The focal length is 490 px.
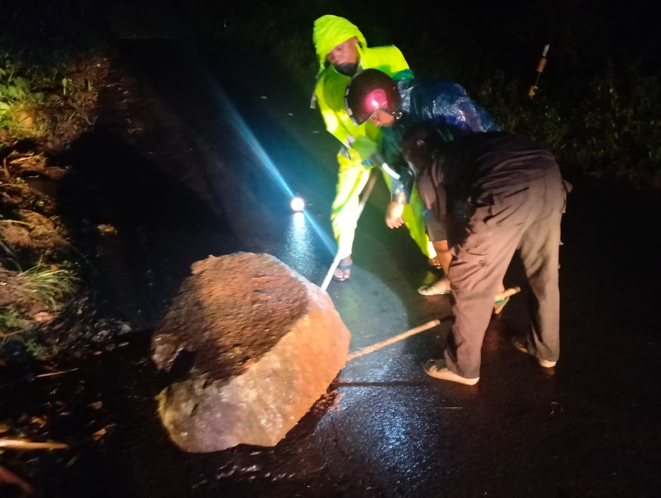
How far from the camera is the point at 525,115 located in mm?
6488

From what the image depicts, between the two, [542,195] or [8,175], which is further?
[8,175]

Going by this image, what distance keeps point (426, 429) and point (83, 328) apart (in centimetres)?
225

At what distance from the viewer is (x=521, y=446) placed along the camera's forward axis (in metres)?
2.60

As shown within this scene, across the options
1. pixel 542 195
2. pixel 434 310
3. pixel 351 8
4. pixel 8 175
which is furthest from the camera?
pixel 351 8

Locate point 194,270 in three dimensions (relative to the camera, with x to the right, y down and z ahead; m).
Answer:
(-0.85, 0.13, 3.07)

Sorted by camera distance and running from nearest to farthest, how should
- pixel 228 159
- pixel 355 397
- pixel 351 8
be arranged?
pixel 355 397 → pixel 228 159 → pixel 351 8

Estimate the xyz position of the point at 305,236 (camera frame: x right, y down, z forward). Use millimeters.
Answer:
(-229, -110, 4410)

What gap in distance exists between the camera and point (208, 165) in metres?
5.66

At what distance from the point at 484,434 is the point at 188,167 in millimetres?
4270

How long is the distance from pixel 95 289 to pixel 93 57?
724 cm

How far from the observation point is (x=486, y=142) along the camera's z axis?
2402 millimetres

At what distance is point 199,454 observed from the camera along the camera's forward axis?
2.49 metres

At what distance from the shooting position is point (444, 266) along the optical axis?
348 cm

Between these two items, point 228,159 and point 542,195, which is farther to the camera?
point 228,159

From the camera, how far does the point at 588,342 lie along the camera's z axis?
10.6 feet

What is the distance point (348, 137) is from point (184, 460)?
7.05ft

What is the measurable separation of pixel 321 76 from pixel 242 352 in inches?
75.2

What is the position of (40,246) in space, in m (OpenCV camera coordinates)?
(-2.23, -0.02, 3.77)

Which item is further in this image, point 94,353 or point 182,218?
point 182,218

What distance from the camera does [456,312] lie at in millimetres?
2732

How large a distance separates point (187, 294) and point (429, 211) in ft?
5.13

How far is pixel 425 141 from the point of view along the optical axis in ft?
8.46
